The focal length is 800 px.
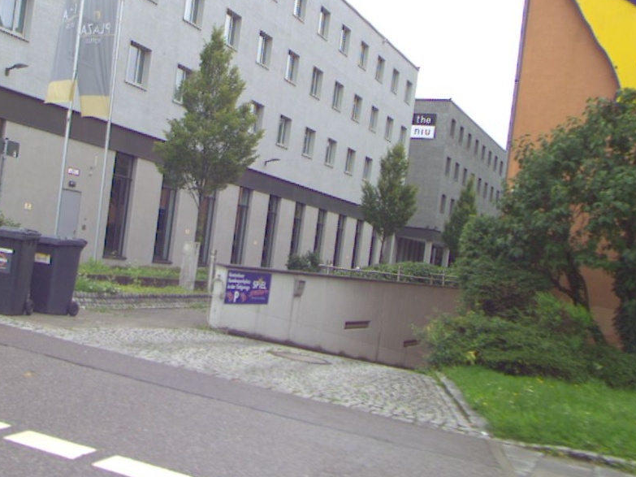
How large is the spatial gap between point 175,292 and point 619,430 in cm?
1017

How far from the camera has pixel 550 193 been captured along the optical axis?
11901mm

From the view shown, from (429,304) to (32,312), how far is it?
50.4 feet

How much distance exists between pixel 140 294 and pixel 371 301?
249 inches

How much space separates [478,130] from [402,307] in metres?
60.4

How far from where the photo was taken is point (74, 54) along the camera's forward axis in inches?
651

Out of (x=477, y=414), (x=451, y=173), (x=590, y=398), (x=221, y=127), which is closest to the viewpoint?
(x=477, y=414)

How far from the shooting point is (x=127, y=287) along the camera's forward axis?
47.1 feet

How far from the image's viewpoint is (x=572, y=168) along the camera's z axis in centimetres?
1206

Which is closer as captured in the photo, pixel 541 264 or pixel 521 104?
pixel 541 264

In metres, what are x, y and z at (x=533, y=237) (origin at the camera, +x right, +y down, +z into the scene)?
(3.00, -0.01, 12.07)

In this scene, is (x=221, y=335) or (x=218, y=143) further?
(x=218, y=143)

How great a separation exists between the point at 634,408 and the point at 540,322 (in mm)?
3192

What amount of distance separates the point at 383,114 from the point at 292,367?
46075mm

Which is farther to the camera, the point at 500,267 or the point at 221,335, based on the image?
the point at 500,267

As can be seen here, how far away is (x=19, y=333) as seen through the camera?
8.12 meters

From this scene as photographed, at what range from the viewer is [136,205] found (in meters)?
29.4

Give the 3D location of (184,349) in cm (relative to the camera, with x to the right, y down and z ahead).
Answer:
(-151, 120, 885)

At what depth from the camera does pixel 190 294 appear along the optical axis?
16.1 m

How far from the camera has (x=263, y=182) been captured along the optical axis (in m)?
39.0

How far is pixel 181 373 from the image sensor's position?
7.29 meters

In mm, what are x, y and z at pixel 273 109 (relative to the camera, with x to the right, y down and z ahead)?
(-2267, -6002, 39022)

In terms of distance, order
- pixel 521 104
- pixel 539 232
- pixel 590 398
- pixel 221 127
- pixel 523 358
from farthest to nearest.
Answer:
pixel 221 127 > pixel 521 104 > pixel 539 232 > pixel 523 358 > pixel 590 398
